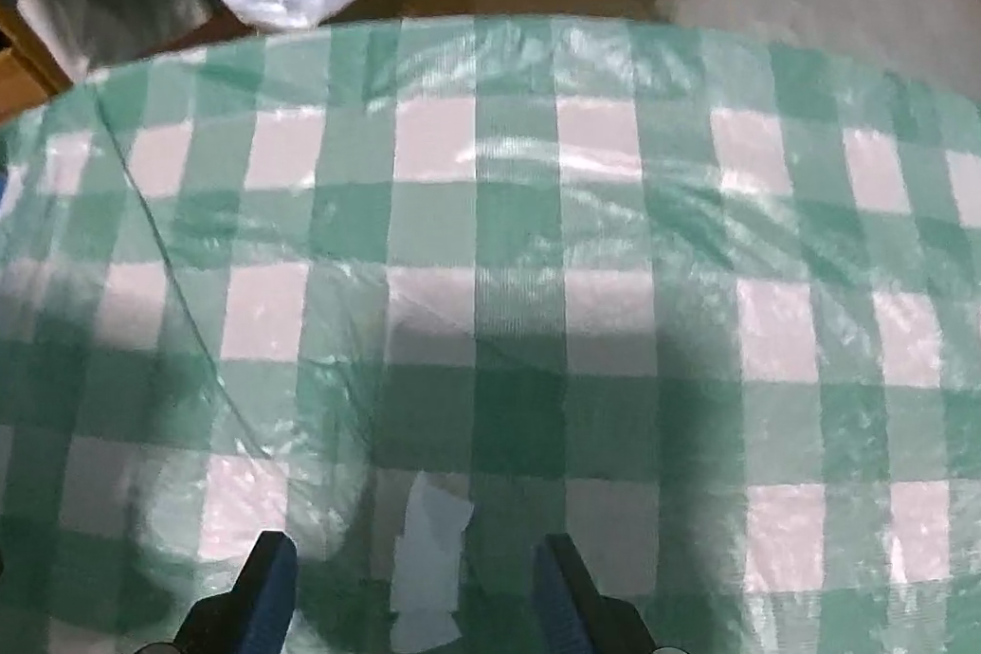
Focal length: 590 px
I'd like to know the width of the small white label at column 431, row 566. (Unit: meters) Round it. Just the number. 0.02
